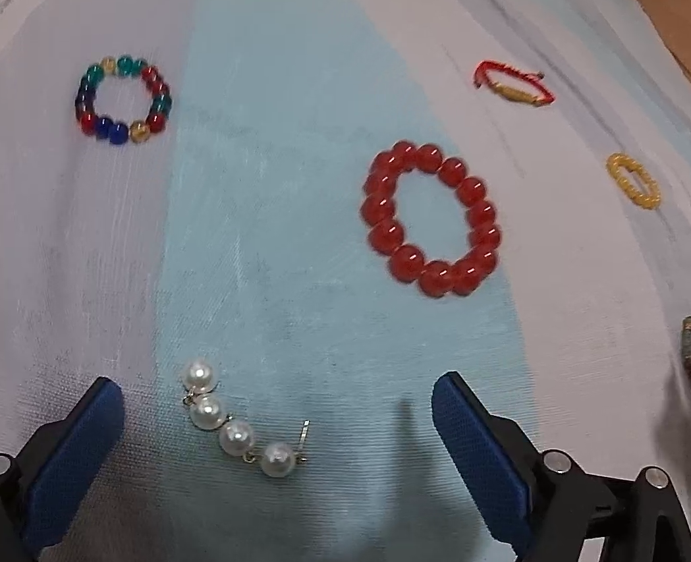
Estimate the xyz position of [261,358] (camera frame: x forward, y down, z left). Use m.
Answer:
(0.133, 0.026, 0.028)

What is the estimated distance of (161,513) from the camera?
0.100 meters

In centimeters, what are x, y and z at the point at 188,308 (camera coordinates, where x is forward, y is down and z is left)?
(13.3, 1.0, 5.4)

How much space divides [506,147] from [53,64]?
0.943 feet

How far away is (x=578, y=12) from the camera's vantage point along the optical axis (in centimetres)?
63.6

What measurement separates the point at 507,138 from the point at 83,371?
26.2 centimetres

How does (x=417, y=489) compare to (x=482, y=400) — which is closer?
(x=417, y=489)

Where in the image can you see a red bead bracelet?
(432, 218)

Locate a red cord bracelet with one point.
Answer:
(510, 83)

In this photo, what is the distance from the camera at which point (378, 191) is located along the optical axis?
17.4cm

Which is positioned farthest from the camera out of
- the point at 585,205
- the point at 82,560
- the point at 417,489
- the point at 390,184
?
the point at 585,205

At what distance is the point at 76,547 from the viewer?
85 millimetres

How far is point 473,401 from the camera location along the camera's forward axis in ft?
0.335

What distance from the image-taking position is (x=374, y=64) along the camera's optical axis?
0.797ft

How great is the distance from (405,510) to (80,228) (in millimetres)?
160

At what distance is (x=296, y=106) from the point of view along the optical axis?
0.649 feet

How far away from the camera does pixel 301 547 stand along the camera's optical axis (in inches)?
4.27

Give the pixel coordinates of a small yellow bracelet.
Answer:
(633, 180)

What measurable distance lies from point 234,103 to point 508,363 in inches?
7.01

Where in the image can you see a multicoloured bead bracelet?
[124,99]

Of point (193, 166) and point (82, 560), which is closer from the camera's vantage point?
point (82, 560)
